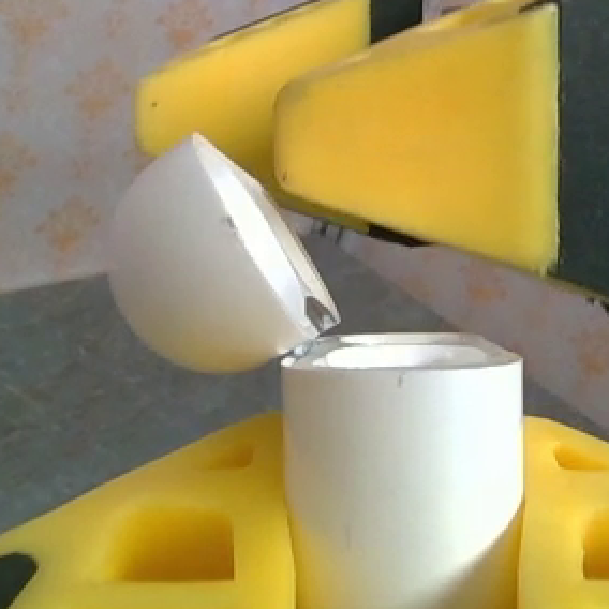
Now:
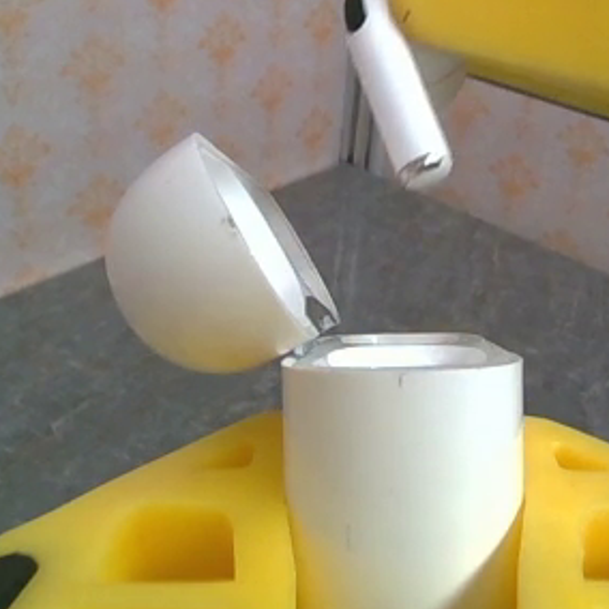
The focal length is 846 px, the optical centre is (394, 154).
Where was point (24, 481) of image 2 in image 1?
out of view
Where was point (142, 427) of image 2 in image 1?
[71, 471]
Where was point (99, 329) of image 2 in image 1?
[44, 356]
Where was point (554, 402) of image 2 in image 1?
hidden
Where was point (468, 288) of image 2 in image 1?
hidden
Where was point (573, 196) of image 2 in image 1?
[538, 313]
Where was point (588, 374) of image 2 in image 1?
hidden
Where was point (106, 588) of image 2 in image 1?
on the gripper
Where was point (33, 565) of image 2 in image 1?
on the gripper
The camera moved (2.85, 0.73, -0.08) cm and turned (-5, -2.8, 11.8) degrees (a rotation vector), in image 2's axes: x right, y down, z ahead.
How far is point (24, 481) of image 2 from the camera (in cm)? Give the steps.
Same point in image 1: out of view, so can't triangulate
Depth by eye ≈ 48.7 cm
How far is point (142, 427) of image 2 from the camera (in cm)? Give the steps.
Same point in image 1: (71, 471)
Lens distortion: small
Corrected for the turn = (71, 471) rotated by (5, 2.8, -11.8) degrees = (187, 437)
Parallax in x = 187 − 142 = 45 px
Pixels from centre = 187 − 394 = -207 px
Depth = (focal length × move right − pixels from centre × move ahead) ÷ parallax = (846 × 2.85 − (-207) × (-0.08)) ÷ 45 = (2411.1 − 16.56) ÷ 45 = 2394.54 ÷ 45 = 53.2 cm
